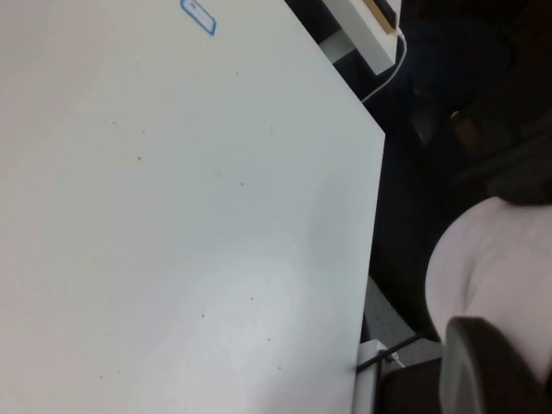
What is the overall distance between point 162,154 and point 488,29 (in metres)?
1.585

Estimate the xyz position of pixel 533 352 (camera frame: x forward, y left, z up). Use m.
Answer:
(0.099, -0.045, -0.026)

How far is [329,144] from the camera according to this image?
596 millimetres

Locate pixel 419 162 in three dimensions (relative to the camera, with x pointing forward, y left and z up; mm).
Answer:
(1769, -448, 139)

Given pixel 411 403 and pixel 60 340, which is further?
pixel 411 403

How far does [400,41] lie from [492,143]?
2.629 feet

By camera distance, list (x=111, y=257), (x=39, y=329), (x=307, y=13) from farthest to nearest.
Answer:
(x=307, y=13) → (x=111, y=257) → (x=39, y=329)

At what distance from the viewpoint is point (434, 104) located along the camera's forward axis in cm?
167.0

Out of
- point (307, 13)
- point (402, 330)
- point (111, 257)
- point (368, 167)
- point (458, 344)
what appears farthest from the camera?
point (402, 330)

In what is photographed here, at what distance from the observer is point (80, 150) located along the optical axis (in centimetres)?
32.7

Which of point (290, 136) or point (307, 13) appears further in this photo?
point (307, 13)

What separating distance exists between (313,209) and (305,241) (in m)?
0.045

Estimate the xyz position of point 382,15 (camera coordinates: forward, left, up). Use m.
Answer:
(0.948, -0.178, 0.319)

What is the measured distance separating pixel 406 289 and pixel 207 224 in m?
1.092

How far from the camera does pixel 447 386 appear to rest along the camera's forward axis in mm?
112

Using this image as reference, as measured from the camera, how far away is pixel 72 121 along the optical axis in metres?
0.333

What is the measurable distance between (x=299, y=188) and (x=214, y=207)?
125 millimetres

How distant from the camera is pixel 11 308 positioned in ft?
0.837

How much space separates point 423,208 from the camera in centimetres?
167.9

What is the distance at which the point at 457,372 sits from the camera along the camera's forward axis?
10.4 cm

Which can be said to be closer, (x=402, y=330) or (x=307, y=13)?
(x=307, y=13)

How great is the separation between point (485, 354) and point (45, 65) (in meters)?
0.314

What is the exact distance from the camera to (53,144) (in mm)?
314
